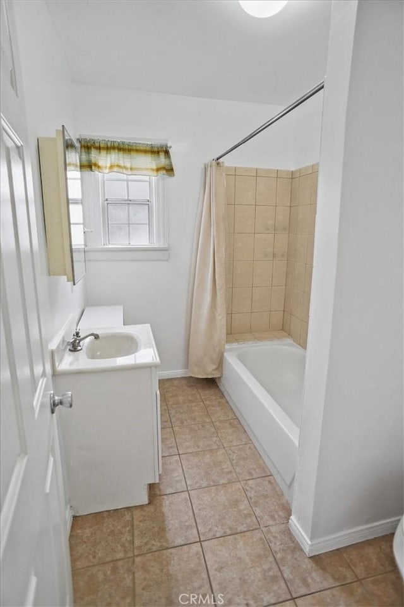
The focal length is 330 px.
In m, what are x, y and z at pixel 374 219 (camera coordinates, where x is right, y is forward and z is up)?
(0.64, 1.21, 0.31)

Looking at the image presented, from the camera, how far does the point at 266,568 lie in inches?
56.2

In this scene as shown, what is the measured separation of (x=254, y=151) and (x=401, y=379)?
2.33 m

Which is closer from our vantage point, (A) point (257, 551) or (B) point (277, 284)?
(A) point (257, 551)

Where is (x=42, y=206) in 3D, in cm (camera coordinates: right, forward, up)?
(-74, 152, 45)

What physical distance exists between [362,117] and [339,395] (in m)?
1.05

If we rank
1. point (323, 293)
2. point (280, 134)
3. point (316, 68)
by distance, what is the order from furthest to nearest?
point (280, 134), point (316, 68), point (323, 293)

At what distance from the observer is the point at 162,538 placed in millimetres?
1564

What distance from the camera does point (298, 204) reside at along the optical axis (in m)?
2.97

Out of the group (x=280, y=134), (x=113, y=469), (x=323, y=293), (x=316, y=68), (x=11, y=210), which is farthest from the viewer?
(x=280, y=134)

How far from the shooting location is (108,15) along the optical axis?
175cm

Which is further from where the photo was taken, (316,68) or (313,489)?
(316,68)

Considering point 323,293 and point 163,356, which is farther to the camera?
point 163,356

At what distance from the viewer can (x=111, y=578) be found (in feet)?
4.52

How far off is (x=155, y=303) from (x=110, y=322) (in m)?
0.70

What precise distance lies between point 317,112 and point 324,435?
2.48 m

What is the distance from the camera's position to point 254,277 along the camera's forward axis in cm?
319

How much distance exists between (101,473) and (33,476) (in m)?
1.13

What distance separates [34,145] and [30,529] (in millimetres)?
1419

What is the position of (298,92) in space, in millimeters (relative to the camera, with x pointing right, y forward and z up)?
(786, 2641, 1707)

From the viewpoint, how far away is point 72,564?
144 centimetres

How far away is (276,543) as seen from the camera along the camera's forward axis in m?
1.54

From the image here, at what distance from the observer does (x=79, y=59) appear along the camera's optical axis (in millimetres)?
2150
